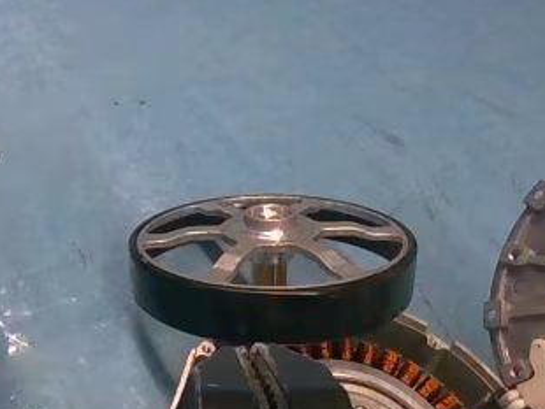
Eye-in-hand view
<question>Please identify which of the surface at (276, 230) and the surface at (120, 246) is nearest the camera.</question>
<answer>The surface at (276, 230)</answer>
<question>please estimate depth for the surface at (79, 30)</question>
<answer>13.0 inches</answer>
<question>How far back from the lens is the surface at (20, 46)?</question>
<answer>12.3 inches</answer>
